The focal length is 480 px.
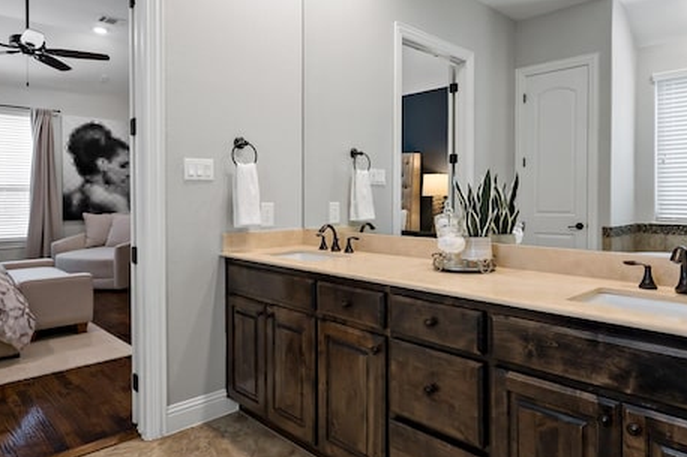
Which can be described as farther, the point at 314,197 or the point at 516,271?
the point at 314,197

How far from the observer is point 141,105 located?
2.18 meters

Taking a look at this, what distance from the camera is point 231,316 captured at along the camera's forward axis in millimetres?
2455

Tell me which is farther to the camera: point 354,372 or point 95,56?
point 95,56

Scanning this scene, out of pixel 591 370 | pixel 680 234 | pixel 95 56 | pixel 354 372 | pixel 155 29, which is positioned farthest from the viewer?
pixel 95 56

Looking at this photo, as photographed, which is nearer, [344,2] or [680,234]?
[680,234]

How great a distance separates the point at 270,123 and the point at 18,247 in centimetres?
551

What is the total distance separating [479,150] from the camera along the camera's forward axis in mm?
1900

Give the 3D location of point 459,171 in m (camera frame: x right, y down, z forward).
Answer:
(0.50, -0.25, 2.02)

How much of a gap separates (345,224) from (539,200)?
48.5 inches

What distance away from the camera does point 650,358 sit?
1053 mm

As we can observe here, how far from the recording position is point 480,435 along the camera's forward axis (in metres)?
1.37

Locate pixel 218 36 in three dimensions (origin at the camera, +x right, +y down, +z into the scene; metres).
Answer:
(-0.62, -0.96, 2.37)

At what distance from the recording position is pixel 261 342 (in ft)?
7.30

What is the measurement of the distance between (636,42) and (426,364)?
3.88 feet

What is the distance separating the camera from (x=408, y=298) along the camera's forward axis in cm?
156

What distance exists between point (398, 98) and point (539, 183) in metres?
0.97

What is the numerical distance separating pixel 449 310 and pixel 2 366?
3212 mm

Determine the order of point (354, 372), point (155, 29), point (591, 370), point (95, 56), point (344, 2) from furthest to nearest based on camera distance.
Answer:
point (95, 56), point (344, 2), point (155, 29), point (354, 372), point (591, 370)

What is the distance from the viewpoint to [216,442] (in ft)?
7.38

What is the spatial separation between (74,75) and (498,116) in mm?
5926

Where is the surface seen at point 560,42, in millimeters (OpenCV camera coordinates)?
(759, -651, 1606)

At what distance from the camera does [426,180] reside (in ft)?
7.34
